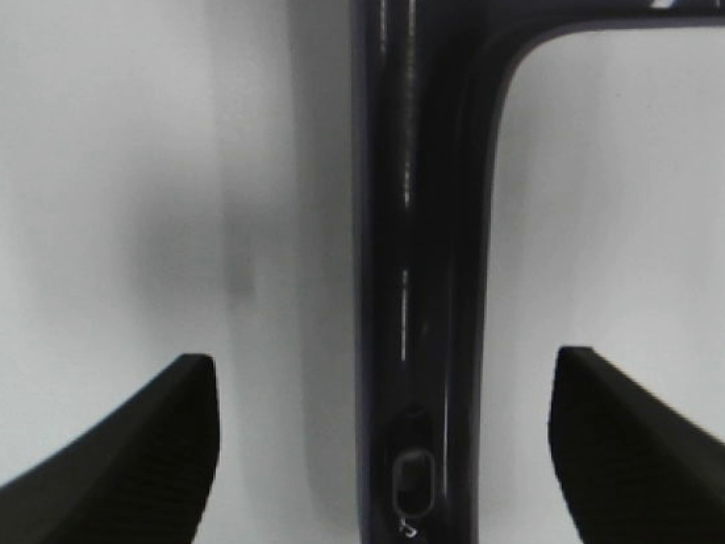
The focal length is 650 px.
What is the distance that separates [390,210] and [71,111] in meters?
0.082

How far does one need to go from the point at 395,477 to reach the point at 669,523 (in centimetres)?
11.5

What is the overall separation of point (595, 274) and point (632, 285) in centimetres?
1.2

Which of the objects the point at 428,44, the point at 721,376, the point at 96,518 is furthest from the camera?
the point at 721,376

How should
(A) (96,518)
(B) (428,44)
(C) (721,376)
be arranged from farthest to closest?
(C) (721,376)
(B) (428,44)
(A) (96,518)

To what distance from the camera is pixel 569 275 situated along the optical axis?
0.187 m

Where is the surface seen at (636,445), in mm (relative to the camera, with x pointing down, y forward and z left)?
(23, 89, -37)

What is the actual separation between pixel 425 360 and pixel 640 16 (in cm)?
10.4

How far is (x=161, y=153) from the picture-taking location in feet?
0.540

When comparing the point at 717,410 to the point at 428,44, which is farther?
the point at 717,410

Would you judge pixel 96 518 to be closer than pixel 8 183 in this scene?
Yes

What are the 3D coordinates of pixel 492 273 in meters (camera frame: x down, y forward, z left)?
(0.000, 0.184, -0.037)

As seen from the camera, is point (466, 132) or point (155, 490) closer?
point (155, 490)

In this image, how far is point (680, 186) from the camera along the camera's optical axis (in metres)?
0.180

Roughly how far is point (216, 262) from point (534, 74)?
0.321 ft

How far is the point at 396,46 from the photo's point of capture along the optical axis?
0.152 m

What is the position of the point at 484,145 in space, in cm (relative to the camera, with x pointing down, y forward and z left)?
(-3.2, 16.3, -3.1)

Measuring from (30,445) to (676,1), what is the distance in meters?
0.210

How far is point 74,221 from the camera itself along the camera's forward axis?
16.9 cm

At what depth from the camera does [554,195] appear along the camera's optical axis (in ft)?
0.583

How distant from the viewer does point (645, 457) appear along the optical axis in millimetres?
86

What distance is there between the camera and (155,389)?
0.103 meters

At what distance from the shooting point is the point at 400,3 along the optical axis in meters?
0.149
